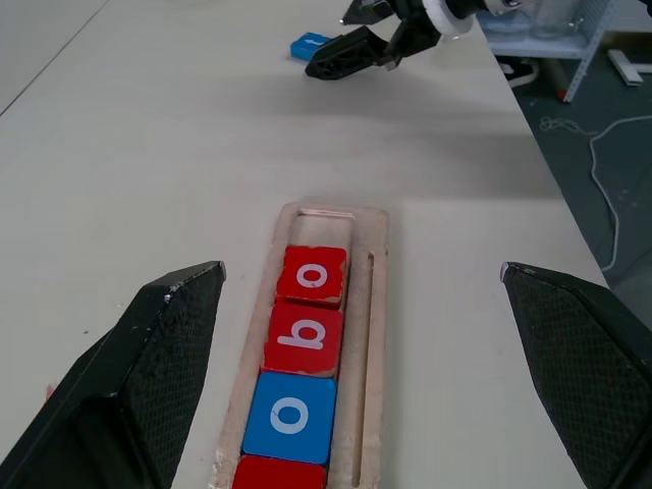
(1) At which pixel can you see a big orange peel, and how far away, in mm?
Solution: I can't find the big orange peel in this picture.
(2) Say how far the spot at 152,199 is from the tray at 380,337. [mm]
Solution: ~154 millimeters
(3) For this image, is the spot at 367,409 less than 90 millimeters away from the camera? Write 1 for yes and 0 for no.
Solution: 0
